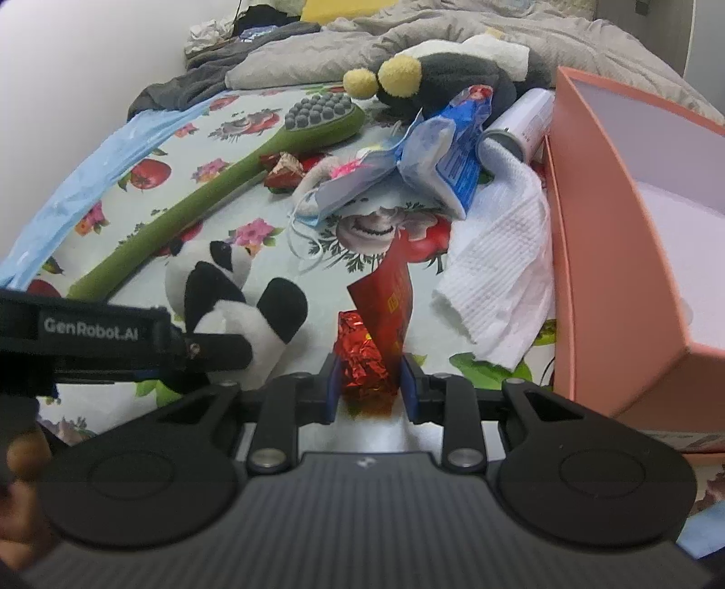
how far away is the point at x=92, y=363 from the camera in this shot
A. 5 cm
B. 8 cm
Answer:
B
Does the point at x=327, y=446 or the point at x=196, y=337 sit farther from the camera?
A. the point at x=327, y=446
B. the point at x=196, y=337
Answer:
A
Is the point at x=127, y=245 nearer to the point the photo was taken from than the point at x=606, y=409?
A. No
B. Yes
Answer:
A
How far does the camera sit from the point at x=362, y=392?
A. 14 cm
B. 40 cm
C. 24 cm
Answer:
A
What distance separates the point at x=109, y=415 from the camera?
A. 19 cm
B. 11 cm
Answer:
A
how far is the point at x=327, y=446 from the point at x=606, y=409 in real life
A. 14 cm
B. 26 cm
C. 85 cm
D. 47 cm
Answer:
A
